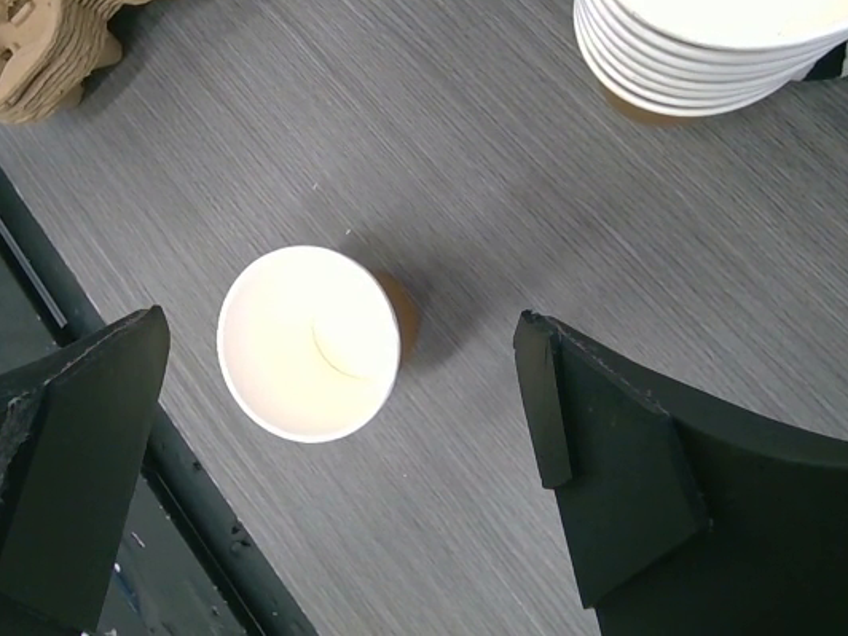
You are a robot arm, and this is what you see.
Q: lateral offset of the tan two-cup pulp carrier at pixel (16, 2) from the end effector's fingertips. (Unit: m) Round it. Answer: left by 0.22 m
Along the gripper's axis, how far is the tan two-cup pulp carrier at pixel (16, 2) ahead of the jaws, in m? Round it. Answer: 0.30 m
